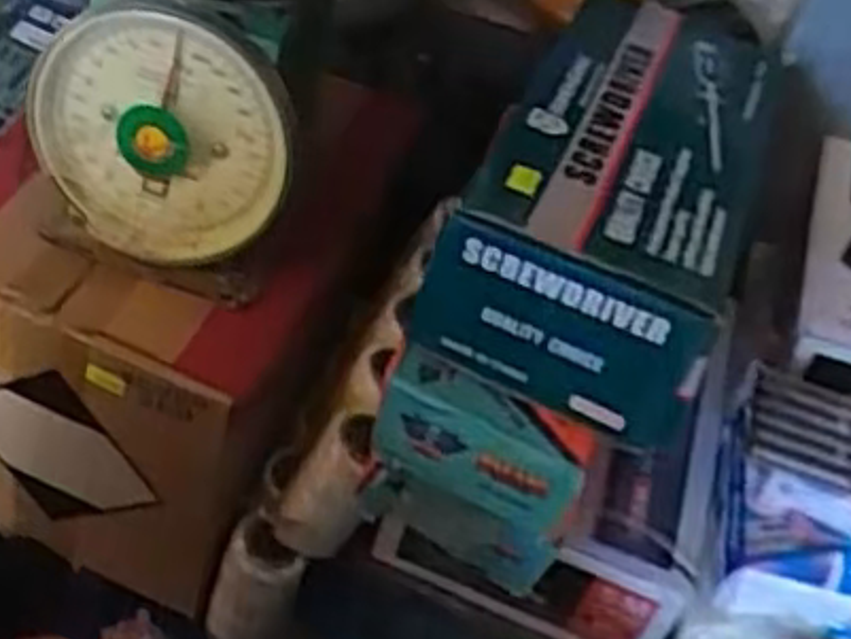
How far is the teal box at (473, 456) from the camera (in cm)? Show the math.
Endpoints: (376, 415), (563, 525)
Real size ≈ 10.1 cm
Apparent size = √((563 − 376)² + (525 − 415)²) = 217 px
Focal length ≈ 1230 px
Depth = focal length × real size / apparent size = 1230 × 10.1 / 217 = 57.2 cm
